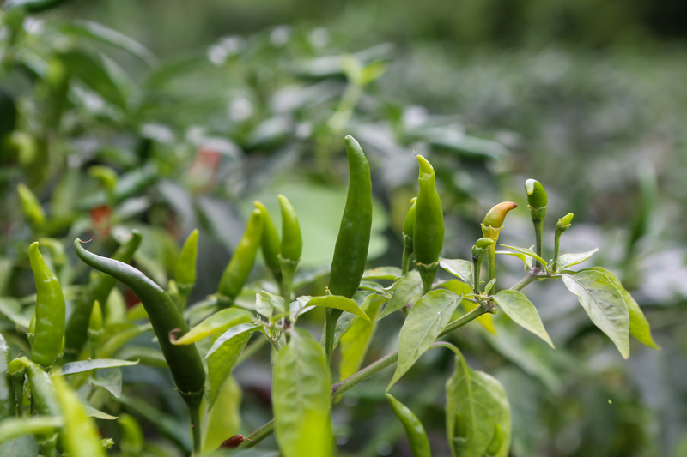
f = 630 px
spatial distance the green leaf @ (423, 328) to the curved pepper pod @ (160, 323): 85 millimetres
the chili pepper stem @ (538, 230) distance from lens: 204 millimetres
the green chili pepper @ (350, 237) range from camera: 204 millimetres
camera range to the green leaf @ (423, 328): 189 millimetres
